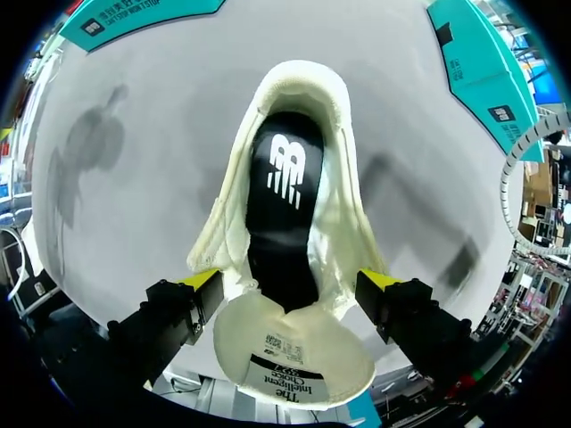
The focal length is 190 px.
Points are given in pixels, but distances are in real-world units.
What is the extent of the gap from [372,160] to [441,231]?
6.72 inches

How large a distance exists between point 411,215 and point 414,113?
5.51 inches

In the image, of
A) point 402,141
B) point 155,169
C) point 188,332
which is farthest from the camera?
point 402,141

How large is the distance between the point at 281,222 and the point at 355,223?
0.07m

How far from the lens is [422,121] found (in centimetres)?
19.7

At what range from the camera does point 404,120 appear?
195 mm

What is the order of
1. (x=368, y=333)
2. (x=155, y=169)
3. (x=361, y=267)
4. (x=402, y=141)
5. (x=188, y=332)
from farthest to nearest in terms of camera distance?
(x=368, y=333) → (x=402, y=141) → (x=155, y=169) → (x=361, y=267) → (x=188, y=332)

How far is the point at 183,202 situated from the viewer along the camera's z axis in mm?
187

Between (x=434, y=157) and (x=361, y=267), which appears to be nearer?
(x=361, y=267)

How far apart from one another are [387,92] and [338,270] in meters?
0.22

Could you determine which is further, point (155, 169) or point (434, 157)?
point (434, 157)

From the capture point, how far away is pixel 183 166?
181 mm

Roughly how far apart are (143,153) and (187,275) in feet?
0.53

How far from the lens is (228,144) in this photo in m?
0.18

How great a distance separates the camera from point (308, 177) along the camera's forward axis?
0.499 feet

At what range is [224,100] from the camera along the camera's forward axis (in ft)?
0.58

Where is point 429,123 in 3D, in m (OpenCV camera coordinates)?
(0.202, -0.118, 0.199)

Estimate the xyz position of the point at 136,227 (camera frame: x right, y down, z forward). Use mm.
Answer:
(-198, 29, 184)

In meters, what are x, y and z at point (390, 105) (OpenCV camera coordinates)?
(0.127, -0.126, 0.191)

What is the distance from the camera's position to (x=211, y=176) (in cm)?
18.6

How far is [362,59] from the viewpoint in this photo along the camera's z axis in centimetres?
17.9

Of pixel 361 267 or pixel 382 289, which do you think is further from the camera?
pixel 361 267
